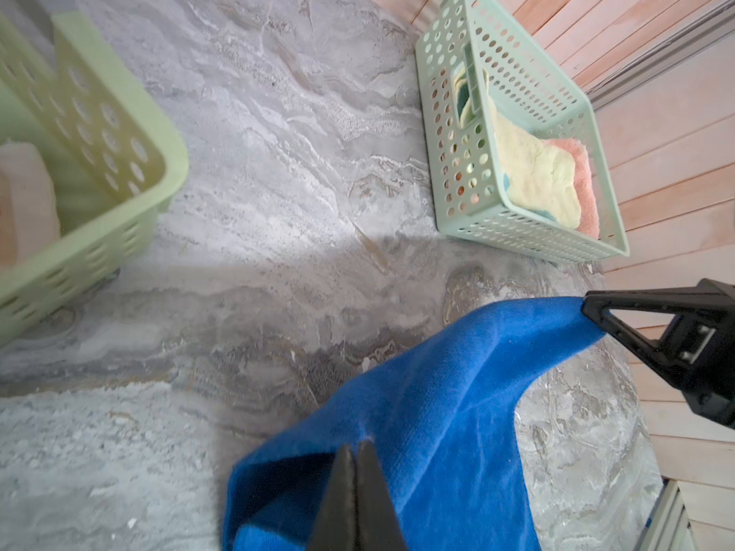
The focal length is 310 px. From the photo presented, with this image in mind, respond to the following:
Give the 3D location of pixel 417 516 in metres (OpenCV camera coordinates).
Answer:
(0.038, 0.175, 0.236)

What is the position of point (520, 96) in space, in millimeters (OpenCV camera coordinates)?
(233, -256, 489)

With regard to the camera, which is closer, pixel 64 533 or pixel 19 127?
pixel 64 533

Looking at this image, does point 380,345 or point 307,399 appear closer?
point 307,399

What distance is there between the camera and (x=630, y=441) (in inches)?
20.81

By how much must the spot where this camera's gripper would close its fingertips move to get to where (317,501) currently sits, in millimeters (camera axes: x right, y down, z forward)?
(-18, 39, 39)

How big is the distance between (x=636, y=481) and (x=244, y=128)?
72.6cm

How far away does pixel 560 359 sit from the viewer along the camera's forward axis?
0.264 m

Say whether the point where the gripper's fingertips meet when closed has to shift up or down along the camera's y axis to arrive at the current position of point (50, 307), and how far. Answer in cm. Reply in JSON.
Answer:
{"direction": "up", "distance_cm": 4.0}

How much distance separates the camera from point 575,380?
458 millimetres

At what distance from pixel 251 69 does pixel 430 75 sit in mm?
210

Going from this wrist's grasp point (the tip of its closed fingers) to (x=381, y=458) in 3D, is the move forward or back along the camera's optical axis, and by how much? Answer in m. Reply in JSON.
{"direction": "forward", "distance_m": 0.024}

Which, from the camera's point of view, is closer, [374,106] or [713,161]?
[374,106]

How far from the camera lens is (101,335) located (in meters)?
0.153

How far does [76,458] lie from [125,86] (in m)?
0.155

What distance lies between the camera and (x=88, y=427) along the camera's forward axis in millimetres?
141

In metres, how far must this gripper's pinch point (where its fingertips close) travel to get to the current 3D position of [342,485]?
0.020

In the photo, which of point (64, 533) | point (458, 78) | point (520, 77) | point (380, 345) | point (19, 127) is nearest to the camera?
point (64, 533)

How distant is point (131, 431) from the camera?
0.151 m

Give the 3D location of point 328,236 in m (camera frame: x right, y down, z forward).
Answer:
(-0.032, -0.029, 0.251)

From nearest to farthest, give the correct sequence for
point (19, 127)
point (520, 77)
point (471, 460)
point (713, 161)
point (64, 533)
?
point (64, 533), point (19, 127), point (471, 460), point (520, 77), point (713, 161)

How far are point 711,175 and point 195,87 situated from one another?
0.809 metres

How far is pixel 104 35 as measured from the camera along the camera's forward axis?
0.612 ft

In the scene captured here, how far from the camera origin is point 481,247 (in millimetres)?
384

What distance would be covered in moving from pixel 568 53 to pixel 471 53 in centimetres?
37.5

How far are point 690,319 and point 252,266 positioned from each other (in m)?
0.311

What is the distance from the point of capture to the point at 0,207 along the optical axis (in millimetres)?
131
